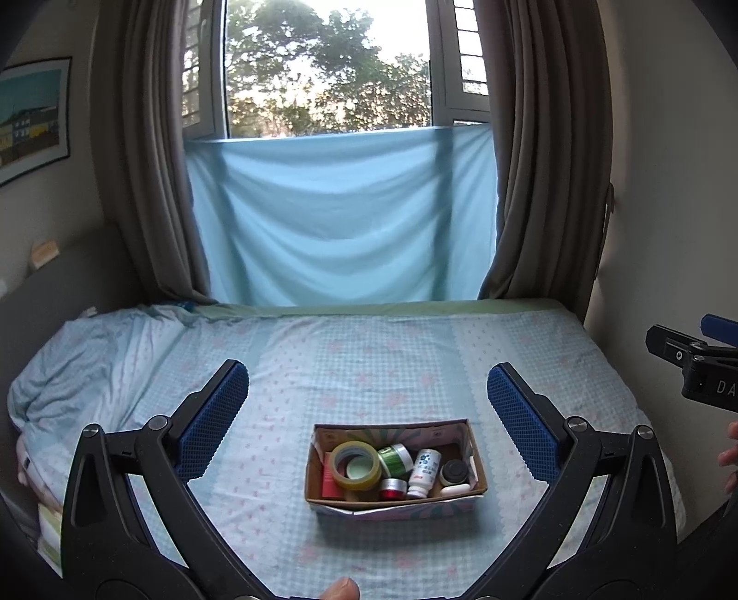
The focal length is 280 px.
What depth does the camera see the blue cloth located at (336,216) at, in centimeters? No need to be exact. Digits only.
111
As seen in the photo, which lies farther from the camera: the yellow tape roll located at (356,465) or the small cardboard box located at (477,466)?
yellow tape roll
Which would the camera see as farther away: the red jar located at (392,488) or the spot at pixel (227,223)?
spot at pixel (227,223)
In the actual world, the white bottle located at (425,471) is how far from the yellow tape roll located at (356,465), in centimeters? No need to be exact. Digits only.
14
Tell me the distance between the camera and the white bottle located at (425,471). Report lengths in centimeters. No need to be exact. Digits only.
46
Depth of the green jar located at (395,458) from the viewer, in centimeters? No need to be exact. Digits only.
47
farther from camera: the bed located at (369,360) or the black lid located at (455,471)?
bed
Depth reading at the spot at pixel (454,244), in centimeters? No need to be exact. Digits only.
115
